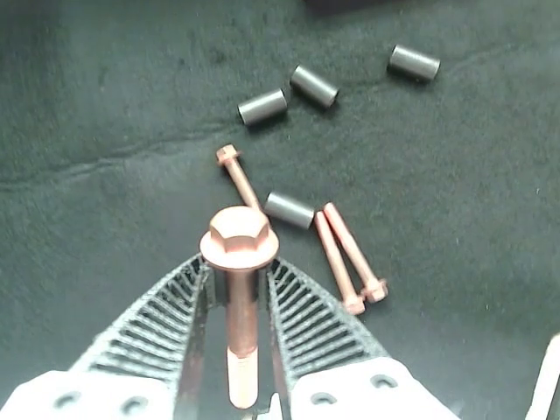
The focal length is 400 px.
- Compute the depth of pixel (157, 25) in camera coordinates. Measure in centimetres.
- Maybe 29.4 centimetres.
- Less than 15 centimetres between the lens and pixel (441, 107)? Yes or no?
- no
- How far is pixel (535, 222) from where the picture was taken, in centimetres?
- Close to 29.3 centimetres.
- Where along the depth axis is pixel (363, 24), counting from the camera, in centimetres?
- That's 29.8 centimetres.
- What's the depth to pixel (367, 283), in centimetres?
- The camera is 27.6 centimetres from pixel (367, 283).
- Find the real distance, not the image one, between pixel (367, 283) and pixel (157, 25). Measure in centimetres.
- About 24.0 centimetres apart.
